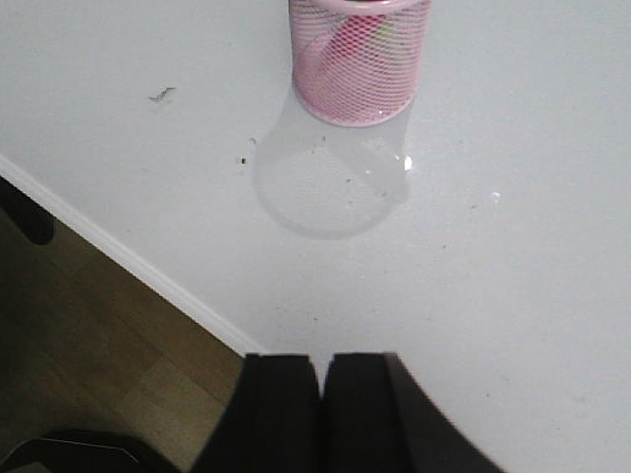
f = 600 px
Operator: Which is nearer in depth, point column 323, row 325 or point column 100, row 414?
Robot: point column 323, row 325
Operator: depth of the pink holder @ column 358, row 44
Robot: 0.315 m
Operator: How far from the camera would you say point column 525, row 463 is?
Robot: 0.294 m
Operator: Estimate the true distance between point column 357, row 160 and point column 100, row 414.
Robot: 0.862 m
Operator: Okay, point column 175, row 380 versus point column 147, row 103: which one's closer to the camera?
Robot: point column 147, row 103
